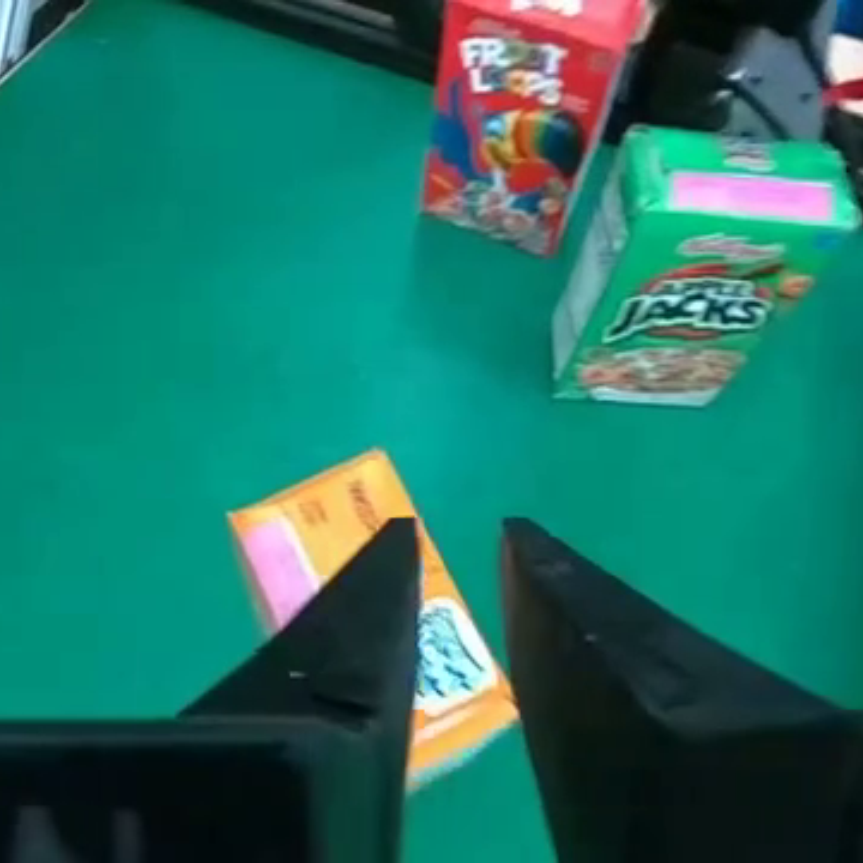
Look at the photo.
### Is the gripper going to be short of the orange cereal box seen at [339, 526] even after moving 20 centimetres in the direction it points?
No.

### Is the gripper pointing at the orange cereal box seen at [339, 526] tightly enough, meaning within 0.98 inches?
No.

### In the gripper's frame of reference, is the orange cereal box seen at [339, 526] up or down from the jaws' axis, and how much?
3.1 centimetres down.

